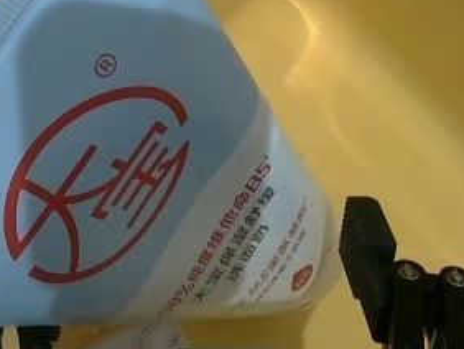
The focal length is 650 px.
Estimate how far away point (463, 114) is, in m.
0.259
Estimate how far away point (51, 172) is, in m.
0.106
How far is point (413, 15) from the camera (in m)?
0.237
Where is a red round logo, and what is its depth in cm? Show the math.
Pixel: (104, 186)
Edges: (19, 257), (176, 100)
Apparent span = sqrt((176 - 19)^2 + (257 - 100)^2) = 222 px
True span ≈ 3.9 cm
Depth = focal length * true span / apparent span = 650 * 3.9 / 222 = 11.4 cm
